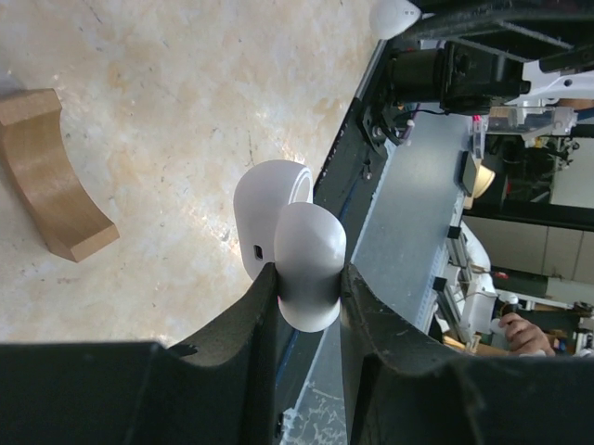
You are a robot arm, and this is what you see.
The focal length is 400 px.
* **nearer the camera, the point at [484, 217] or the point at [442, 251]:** The point at [442, 251].
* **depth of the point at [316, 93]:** 0.380 m.
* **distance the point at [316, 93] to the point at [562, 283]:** 4.547 m.
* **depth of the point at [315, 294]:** 0.133 m.
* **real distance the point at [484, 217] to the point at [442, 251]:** 3.548 m.
